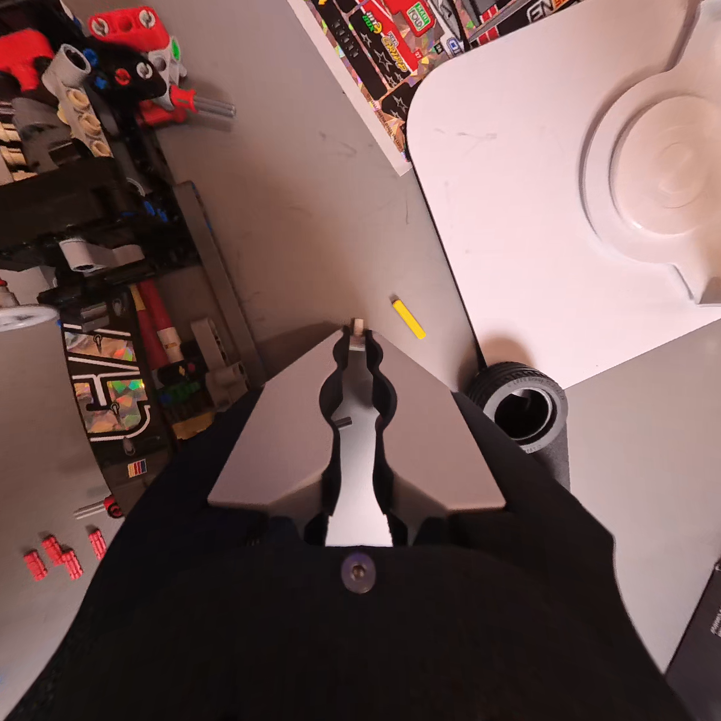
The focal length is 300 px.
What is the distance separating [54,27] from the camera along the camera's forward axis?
4.11 inches

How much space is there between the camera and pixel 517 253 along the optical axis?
0.499ft

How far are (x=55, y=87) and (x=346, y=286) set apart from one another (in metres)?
0.119

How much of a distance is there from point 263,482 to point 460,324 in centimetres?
12.7

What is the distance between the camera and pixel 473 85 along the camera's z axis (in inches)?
5.41

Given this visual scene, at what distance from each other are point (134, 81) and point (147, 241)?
53 millimetres

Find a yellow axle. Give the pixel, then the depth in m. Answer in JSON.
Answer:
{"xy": [409, 319], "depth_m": 0.152}

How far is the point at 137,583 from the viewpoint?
2.02 inches

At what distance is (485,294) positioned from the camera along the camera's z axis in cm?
15.4

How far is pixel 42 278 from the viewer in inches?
5.45

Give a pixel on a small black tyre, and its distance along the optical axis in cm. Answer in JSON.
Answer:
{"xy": [521, 406], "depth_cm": 16.4}

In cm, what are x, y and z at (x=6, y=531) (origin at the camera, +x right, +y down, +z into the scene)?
(-18.3, 8.8, 15.6)

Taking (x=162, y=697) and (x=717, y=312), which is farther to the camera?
(x=717, y=312)

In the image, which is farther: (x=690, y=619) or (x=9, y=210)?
(x=690, y=619)

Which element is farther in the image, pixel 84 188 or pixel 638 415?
pixel 638 415

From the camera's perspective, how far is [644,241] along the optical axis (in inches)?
5.89

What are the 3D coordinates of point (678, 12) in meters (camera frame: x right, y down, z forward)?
(0.146, -0.160, 0.139)

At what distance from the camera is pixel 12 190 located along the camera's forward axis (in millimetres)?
89

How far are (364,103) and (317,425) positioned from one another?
0.147 metres
